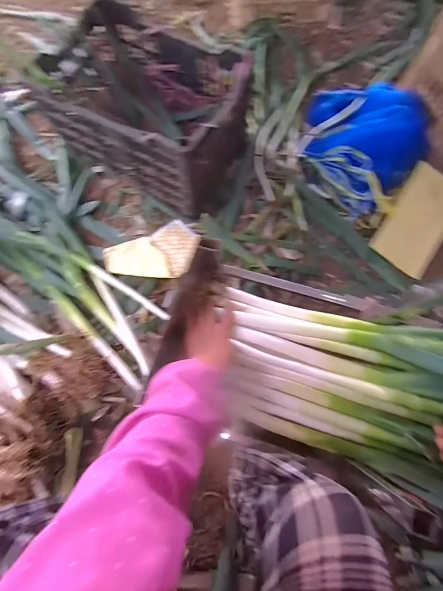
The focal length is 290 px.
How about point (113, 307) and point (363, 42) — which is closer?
point (113, 307)

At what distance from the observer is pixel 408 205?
0.830 meters

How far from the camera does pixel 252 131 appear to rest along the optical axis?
962mm

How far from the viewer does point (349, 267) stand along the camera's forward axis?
822 millimetres

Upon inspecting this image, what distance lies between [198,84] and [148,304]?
621 millimetres

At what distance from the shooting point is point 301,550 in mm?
268

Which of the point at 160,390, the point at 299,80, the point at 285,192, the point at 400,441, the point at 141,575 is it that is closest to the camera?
the point at 141,575

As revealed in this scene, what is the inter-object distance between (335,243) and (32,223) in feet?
2.856

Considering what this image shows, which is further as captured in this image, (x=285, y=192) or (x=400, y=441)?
(x=285, y=192)

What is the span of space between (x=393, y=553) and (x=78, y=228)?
1.128 m

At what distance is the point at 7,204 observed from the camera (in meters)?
0.844

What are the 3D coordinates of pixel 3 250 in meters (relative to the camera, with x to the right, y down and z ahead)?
(-0.592, -0.119, 0.794)

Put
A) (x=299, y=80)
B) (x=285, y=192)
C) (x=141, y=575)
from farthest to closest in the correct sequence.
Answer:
(x=299, y=80), (x=285, y=192), (x=141, y=575)

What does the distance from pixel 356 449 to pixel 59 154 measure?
1080 mm

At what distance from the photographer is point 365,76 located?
40.34 inches

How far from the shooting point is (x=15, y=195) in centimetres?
85.4

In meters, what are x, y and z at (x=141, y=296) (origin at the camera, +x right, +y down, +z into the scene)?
(-0.213, 0.004, 0.781)

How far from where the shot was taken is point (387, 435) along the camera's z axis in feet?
1.608

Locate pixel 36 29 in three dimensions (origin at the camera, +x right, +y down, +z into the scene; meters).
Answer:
(-0.676, -0.969, 1.092)

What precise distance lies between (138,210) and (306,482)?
0.778m

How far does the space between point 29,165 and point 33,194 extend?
12.7 centimetres

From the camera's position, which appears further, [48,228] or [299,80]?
[299,80]

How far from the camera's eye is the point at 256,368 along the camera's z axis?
56.6 cm
